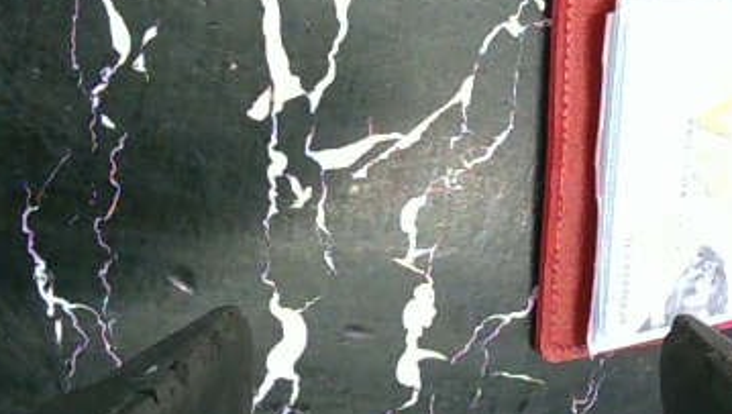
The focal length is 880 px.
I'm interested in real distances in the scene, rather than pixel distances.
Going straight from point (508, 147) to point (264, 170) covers 6.0 cm.
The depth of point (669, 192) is 22.2 cm.
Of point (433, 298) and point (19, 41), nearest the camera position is point (19, 41).
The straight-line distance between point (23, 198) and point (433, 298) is 9.7 cm.
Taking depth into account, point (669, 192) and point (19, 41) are 15.4 cm apart.
